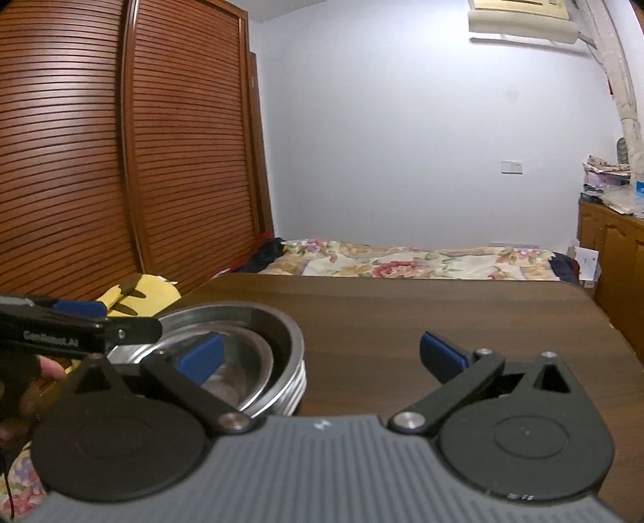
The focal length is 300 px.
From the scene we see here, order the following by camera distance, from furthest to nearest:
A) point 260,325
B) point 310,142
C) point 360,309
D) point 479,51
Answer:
point 310,142, point 479,51, point 360,309, point 260,325

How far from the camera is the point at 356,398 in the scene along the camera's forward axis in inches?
9.38

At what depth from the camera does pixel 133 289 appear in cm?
72.4

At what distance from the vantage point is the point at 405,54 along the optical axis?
5.724ft

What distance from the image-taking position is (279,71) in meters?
2.132

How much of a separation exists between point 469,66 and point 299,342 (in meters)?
2.296

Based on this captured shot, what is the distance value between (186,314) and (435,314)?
0.955 feet

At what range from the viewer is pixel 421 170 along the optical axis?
6.572 ft

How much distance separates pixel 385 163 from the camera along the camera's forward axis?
208.3cm

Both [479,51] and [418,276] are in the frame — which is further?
[479,51]

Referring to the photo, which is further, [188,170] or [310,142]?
[310,142]

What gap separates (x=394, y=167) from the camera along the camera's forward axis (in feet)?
6.795

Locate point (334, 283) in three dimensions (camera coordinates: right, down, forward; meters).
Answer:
(0.019, 0.035, 0.492)

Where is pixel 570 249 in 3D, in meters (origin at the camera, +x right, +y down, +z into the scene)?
(1.759, -0.094, 1.573)

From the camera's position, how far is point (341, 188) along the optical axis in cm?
227.4

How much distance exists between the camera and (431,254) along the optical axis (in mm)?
1386

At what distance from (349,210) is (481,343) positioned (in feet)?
6.836

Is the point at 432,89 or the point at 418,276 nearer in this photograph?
the point at 418,276

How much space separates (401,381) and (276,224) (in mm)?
2442

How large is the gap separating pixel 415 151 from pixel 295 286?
6.046 feet

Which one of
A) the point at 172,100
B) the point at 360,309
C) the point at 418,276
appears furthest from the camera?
the point at 418,276

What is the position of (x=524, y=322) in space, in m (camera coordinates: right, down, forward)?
(0.247, 0.073, 0.300)

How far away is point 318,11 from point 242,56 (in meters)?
1.284
